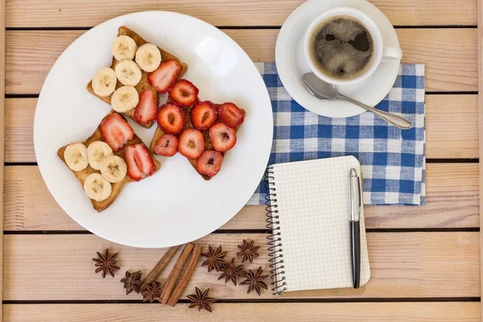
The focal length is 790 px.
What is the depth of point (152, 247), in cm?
89.1
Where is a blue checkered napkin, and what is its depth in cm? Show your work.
Position in the image: (357, 138)
Endpoints: (274, 122), (423, 151)
Span in the image = sqrt((423 - 274)^2 + (151 - 122)^2) = 152 px
Physical span ≈ 17.7 cm
Depth = focal length * physical span / span in the image = 790 * 17.7 / 152 = 92.0 cm
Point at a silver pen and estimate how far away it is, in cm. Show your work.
Position in the image: (355, 225)
Endpoints: (353, 168), (356, 287)
Span in the image = sqrt((356 - 353)^2 + (287 - 168)^2) = 119 px
Physical span ≈ 13.6 cm
Depth = focal length * physical span / span in the image = 790 * 13.6 / 119 = 90.3 cm
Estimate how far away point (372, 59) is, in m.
0.869
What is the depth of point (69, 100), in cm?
89.0
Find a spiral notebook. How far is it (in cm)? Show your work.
Position in the image: (313, 225)
Endpoints: (310, 161), (315, 288)
Span in the image = sqrt((315 - 310)^2 + (288 - 161)^2) = 127 px
Physical span ≈ 14.7 cm
Depth = focal length * physical span / span in the image = 790 * 14.7 / 127 = 91.4 cm
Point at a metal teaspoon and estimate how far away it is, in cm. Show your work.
Position in the image: (334, 94)
Endpoints: (303, 80), (411, 126)
Span in the image = sqrt((411 - 303)^2 + (126 - 80)^2) = 117 px
Physical span ≈ 13.2 cm
Depth = focal length * physical span / span in the image = 790 * 13.2 / 117 = 89.1 cm
